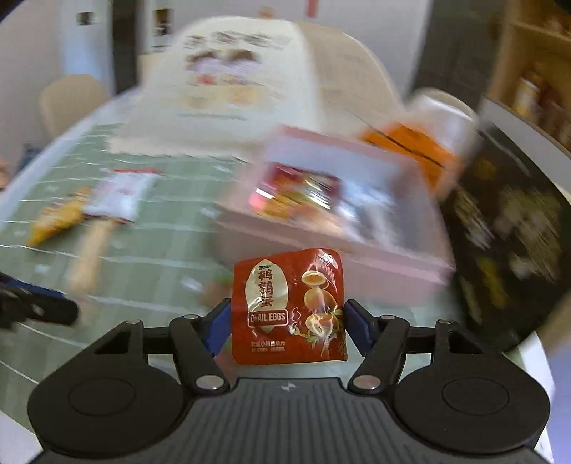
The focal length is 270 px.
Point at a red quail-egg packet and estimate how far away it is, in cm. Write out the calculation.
Location: (288, 309)
Opposite edges: (231, 309), (343, 304)
Apparent size = √((343 − 231)² + (309 − 304)²) = 112 px
Real size ≈ 5.6 cm
Depth = focal length × real size / apparent size = 270 × 5.6 / 112 = 13.5 cm
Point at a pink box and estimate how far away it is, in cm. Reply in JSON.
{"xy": [332, 218], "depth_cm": 28.8}
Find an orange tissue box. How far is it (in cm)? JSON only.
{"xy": [414, 146], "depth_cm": 34.2}
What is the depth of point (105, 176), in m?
0.327
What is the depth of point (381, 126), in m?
0.362
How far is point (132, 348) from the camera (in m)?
0.064
